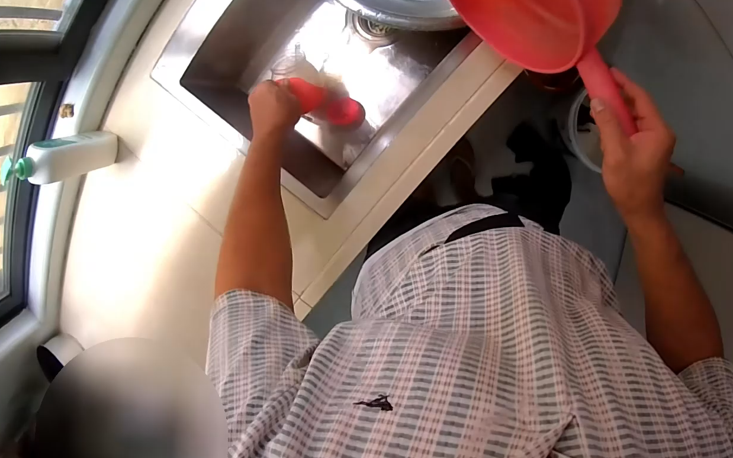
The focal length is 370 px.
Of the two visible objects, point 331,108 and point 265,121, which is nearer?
point 265,121

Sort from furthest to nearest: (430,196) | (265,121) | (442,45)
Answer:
(430,196), (442,45), (265,121)

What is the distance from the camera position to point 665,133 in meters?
0.233

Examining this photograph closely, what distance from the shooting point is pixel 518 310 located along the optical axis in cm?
25.4

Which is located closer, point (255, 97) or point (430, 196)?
point (255, 97)

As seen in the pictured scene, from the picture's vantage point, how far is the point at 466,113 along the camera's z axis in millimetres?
510

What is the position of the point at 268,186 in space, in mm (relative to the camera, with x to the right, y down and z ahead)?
(-126, -54, 453)

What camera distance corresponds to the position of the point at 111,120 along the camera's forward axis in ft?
1.938

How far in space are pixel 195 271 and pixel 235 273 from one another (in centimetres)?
31.6

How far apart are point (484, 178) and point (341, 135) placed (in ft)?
2.387

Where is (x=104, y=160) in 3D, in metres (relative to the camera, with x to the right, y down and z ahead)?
(-0.557, -0.154, 0.615)

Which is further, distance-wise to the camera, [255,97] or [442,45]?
[442,45]

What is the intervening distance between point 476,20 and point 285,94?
0.951 feet

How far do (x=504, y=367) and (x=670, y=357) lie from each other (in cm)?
24.9

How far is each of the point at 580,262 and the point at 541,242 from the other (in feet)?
0.203

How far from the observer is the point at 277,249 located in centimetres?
42.3

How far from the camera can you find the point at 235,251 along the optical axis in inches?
15.24

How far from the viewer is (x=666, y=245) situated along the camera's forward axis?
0.867ft

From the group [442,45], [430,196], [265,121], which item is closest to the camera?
[265,121]

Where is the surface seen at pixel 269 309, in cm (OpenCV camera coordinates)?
(-9.4, 7.6, 33.7)

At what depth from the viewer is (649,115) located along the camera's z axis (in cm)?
24.7

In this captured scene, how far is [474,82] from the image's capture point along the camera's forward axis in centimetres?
49.6

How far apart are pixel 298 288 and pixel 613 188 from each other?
1.704 ft
